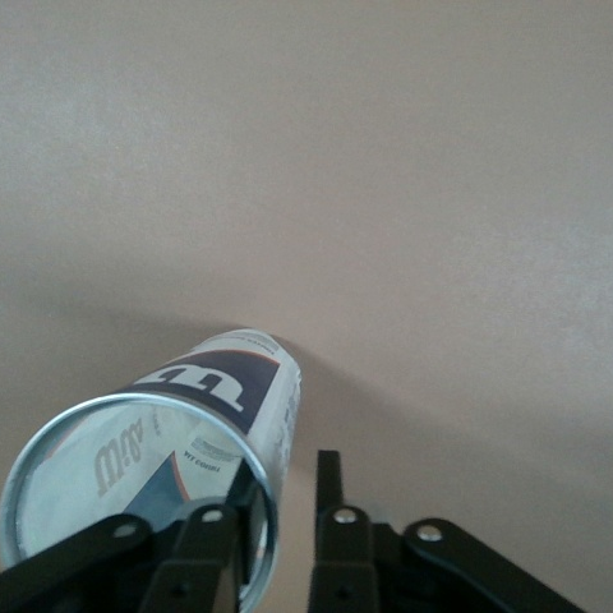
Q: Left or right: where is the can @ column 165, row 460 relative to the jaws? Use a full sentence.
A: To grasp the can @ column 165, row 460, the jaws have to slide left.
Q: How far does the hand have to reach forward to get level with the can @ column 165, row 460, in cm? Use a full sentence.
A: The forward distance from the fingertips along the approach axis to the can @ column 165, row 460 is 4.3 centimetres.
